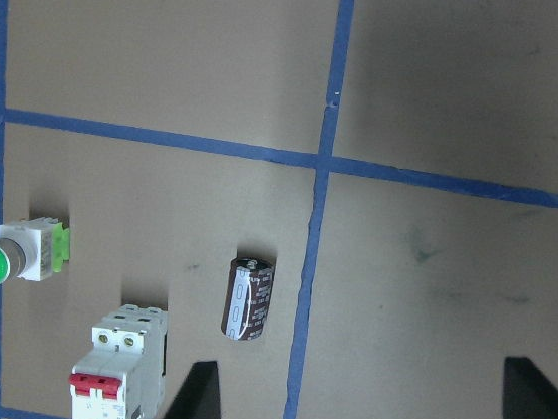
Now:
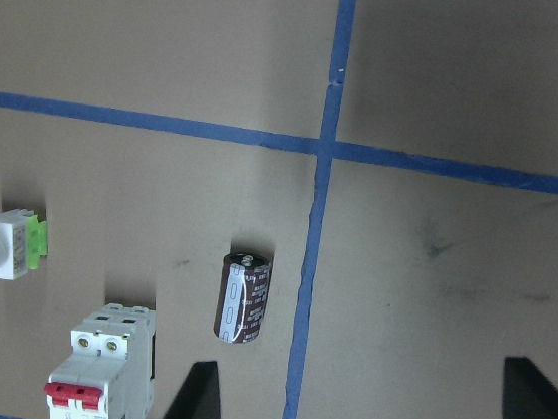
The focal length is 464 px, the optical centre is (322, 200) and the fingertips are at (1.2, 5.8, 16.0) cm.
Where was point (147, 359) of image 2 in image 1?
[159, 356]
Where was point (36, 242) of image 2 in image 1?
[60, 248]
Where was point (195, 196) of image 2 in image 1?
[205, 206]
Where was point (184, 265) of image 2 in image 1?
[194, 269]
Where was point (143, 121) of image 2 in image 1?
[159, 138]
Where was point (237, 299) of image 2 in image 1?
[243, 299]
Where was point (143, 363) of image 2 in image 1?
[156, 359]
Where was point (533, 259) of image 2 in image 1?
[512, 264]
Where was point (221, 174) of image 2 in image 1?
[229, 186]
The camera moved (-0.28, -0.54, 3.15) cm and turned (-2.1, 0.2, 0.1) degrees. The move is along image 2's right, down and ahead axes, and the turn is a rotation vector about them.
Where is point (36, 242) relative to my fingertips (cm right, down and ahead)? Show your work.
Same point in image 1: (60, 248)
Lens distortion: small
With the camera's turn undone = (60, 248) rotated by (2.1, -0.2, -0.1) degrees = (59, 231)
Parallax in x = 59 - 36 = 23 px
Pixels from centre = 59 - 322 = -263 px
Depth = (focal length * move right - pixels from centre * move ahead) / parallax = (464 * (-0.28) - (-263) * 3.15) / 23 = (-129.92 - (-828.45)) / 23 = 698.53 / 23 = 30.4 cm
Right of the camera = (x - centre x) * depth / focal length = (36 - 322) * 30.4 / 464 = -18.7 cm
Down from the camera = (y - centre y) * depth / focal length = (242 - 200) * 30.4 / 464 = 2.8 cm
Offset = (right, down, depth) - fingertips = (-18.7, 2.8, 30.4) - (1.2, 5.8, 16.0) = (-19.9, -3.0, 14.4) cm
If I closed now, would that point be between the fingertips? no
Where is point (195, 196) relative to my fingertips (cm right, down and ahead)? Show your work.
Same point in image 1: (205, 206)
Lens distortion: small
With the camera's turn undone = (205, 206) rotated by (2.1, -0.2, -0.1) degrees = (203, 189)
Parallax in x = 203 - 195 = 8 px, too small to triangulate
Depth by eye ~ 30.5 cm
Right of the camera = (x - centre x) * depth / focal length = (195 - 322) * 30.5 / 464 = -8.3 cm
Down from the camera = (y - centre y) * depth / focal length = (196 - 200) * 30.5 / 464 = -0.3 cm
Offset = (right, down, depth) - fingertips = (-8.3, -0.3, 30.5) - (1.2, 5.8, 16.0) = (-9.5, -6.1, 14.5) cm
If I closed now, would that point be between the fingertips? no
